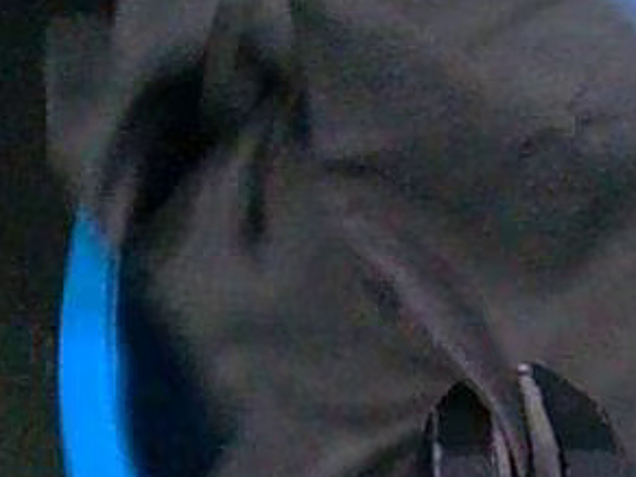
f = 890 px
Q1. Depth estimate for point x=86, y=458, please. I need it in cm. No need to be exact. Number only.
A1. 17

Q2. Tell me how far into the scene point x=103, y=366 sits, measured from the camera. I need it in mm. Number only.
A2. 177

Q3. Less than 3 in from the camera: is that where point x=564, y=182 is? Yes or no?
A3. No

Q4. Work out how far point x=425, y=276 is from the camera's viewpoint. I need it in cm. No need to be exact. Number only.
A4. 12

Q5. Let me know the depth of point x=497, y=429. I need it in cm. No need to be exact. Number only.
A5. 9

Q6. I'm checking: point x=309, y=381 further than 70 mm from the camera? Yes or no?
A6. Yes

